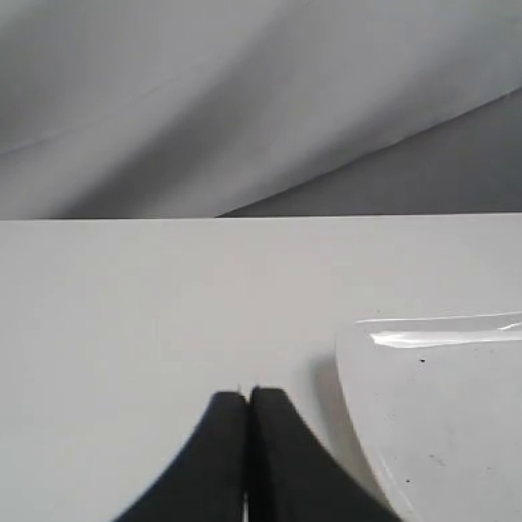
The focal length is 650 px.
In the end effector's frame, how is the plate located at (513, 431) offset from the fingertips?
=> Right 154mm, down 137mm and forward 225mm
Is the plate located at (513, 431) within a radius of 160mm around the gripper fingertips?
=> No
